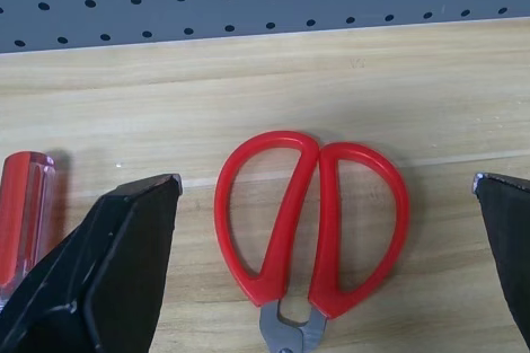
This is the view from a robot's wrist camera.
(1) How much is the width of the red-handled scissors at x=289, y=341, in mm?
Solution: 86 mm
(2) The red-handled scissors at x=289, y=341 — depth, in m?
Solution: 0.175 m
